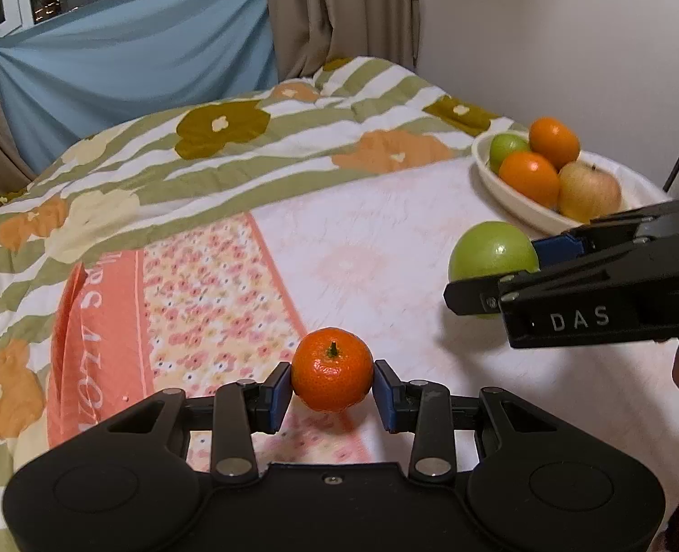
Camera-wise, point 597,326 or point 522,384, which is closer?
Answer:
Point 597,326
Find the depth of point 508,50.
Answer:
34.6 inches
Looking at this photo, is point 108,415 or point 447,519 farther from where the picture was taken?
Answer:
Point 108,415
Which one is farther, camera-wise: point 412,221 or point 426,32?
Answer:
Point 426,32
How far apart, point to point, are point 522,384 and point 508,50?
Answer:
47.4 inches
